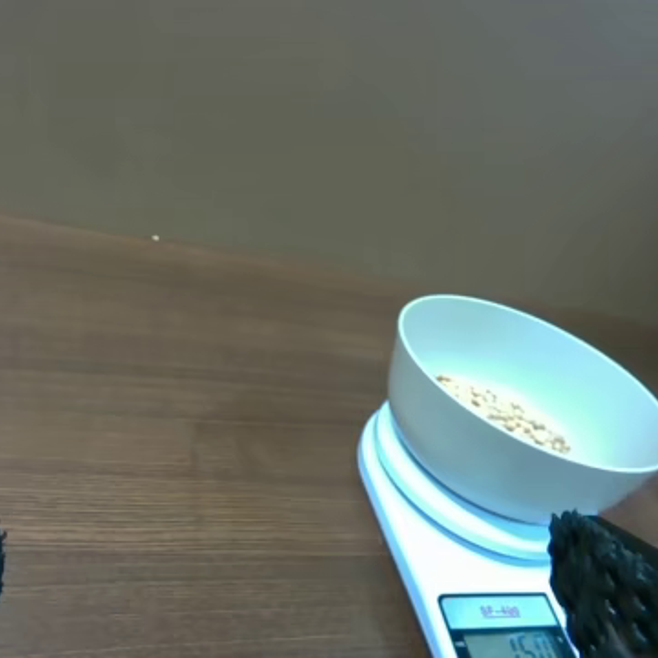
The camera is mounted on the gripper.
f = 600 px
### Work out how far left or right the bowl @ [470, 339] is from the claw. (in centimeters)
12.6 centimeters right

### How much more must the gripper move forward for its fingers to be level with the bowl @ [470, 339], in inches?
About 11.9 inches

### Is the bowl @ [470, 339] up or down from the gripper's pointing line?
Down

